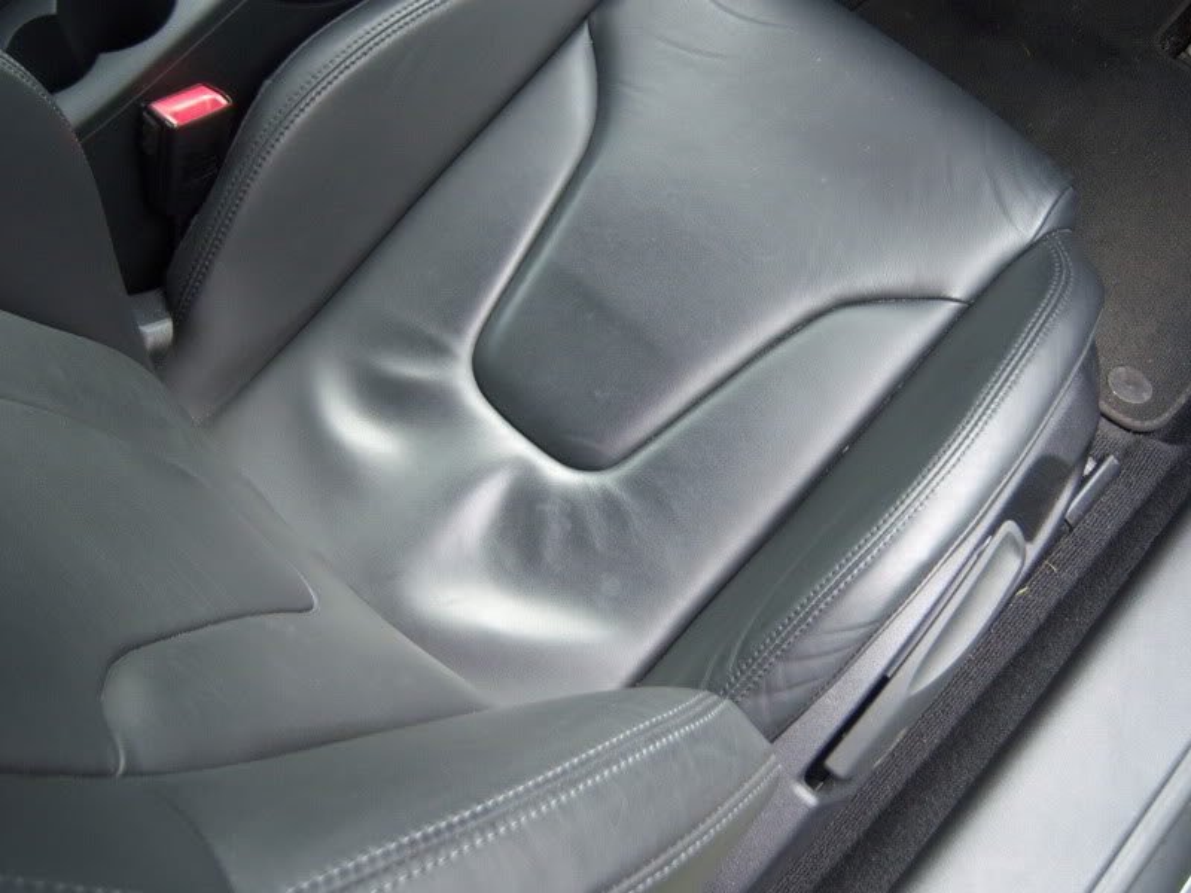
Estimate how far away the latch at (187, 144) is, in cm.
83.0
